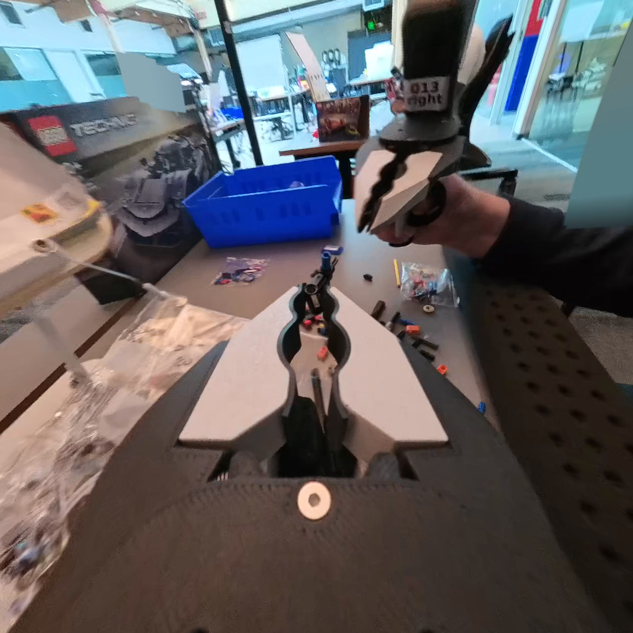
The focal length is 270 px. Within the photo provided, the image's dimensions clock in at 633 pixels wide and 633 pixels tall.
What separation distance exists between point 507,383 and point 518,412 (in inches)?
1.05

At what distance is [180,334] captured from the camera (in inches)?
11.92

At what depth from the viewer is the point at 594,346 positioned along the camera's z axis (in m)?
1.084

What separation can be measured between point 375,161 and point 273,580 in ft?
0.892

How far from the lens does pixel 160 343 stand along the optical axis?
1.022ft

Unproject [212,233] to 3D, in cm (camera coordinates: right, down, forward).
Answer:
(-21.2, -16.9, 54.2)

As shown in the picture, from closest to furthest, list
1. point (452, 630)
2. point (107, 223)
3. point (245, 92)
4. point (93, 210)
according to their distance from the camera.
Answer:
point (452, 630) < point (93, 210) < point (107, 223) < point (245, 92)

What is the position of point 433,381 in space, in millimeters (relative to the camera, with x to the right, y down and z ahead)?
(34, 19, 79)

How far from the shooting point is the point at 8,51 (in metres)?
4.378

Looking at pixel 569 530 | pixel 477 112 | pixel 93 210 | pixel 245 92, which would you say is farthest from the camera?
pixel 477 112

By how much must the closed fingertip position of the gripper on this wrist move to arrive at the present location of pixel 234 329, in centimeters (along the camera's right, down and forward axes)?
(-9.2, 3.0, 14.6)

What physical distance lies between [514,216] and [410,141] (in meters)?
0.159

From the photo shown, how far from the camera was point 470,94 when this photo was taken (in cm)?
145.1

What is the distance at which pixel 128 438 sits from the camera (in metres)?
0.064

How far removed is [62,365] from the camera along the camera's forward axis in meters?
0.362

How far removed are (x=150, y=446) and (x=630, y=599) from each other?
0.242m

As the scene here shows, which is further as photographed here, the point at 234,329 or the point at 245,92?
the point at 245,92

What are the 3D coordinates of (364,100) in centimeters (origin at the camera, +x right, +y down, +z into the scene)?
(24.2, -109.9, 134.8)

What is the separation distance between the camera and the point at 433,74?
0.226 meters

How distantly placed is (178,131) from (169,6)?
7.468 metres

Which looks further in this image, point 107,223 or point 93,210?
point 107,223

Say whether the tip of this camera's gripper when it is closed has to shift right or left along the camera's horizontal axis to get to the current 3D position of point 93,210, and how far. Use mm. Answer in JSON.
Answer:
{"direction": "left", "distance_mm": 194}

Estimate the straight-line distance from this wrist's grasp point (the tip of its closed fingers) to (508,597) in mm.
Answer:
129

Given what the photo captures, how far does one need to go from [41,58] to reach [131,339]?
7821 mm

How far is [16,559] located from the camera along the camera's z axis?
0.584ft

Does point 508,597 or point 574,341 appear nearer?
point 508,597

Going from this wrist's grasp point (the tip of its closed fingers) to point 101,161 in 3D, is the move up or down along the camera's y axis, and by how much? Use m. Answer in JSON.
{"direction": "up", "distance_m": 0.214}
